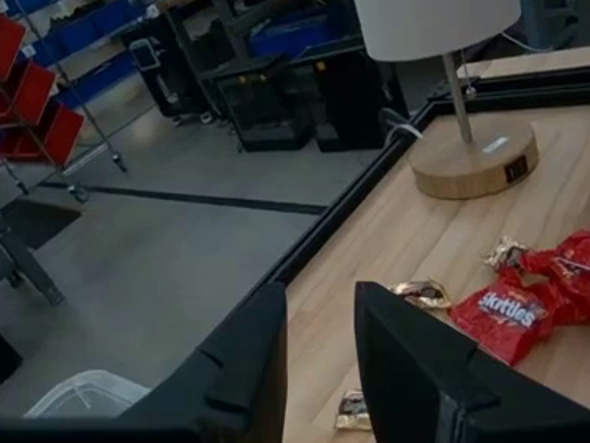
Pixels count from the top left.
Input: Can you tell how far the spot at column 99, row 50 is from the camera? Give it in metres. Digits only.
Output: 4.86
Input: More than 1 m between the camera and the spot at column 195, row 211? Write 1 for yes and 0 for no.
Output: 1
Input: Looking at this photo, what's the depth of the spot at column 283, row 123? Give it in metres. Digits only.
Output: 3.05
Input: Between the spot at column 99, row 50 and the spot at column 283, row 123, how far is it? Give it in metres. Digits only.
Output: 2.77
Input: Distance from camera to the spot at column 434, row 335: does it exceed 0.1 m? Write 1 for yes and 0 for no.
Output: 0
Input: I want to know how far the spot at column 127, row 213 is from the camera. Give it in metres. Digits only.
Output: 3.30
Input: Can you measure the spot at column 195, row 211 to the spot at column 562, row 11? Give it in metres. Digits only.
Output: 2.25
